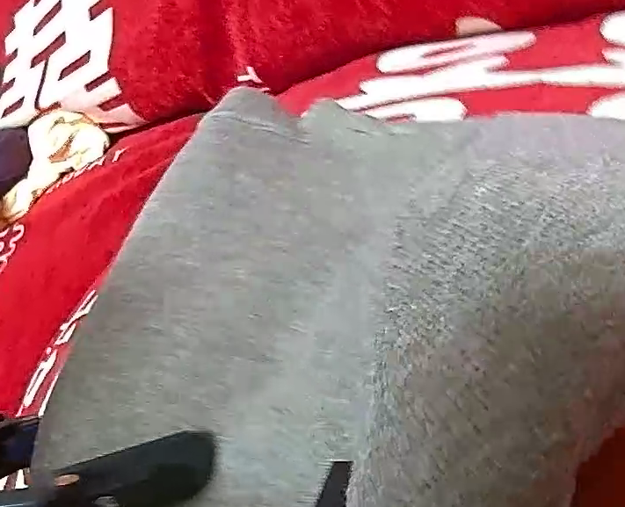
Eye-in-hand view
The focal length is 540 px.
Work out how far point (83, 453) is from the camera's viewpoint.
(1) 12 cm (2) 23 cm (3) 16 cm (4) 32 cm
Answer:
(3)
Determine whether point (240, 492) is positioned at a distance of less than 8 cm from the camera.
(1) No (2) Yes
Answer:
(1)
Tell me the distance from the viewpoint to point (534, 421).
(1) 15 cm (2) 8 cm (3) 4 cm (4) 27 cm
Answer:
(2)
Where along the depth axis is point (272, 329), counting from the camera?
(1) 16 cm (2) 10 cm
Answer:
(1)
